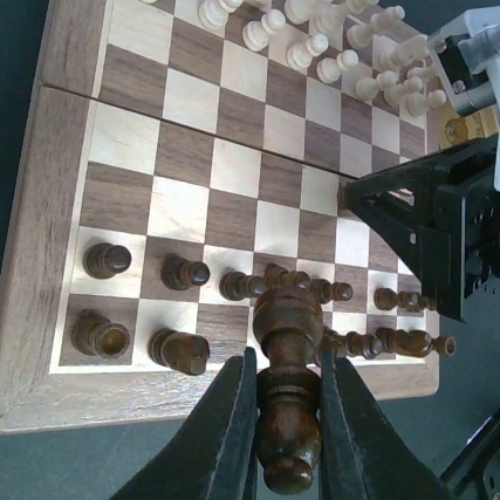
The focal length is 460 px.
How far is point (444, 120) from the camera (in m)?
0.411
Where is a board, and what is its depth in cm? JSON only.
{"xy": [175, 139], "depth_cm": 23.2}
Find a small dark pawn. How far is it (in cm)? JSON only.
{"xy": [180, 274], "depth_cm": 20.8}
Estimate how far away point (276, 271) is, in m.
0.256
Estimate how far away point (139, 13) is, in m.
0.229
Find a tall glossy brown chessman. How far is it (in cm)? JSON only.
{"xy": [183, 353], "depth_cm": 19.0}
